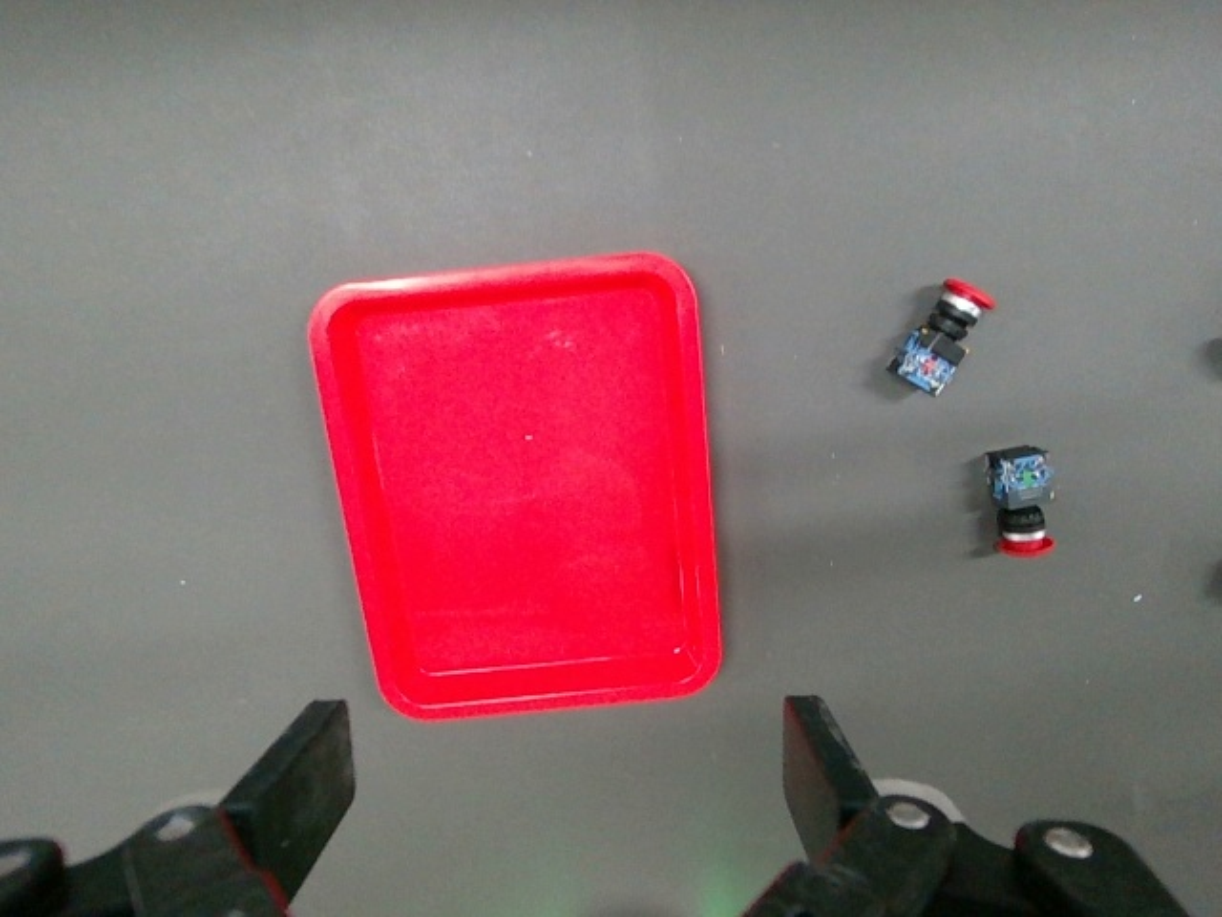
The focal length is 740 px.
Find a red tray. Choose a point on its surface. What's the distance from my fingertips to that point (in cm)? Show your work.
Where the fingertips would meet: pixel (570, 746), depth ≈ 16.4 cm
Red tray: pixel (516, 409), depth ≈ 54.3 cm
Forward = object depth - fingertip depth = 54.3 - 16.4 = 37.9 cm
Right of the fingertips ≈ -6.3 cm
Down from the fingertips ≈ -10.4 cm
Distance = √(forward² + right² + down²) = √(37.9² + (-6.3)² + (-10.4)²) = 39.8 cm
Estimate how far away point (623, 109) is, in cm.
49.6
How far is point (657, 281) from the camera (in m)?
0.51
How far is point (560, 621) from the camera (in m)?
0.59
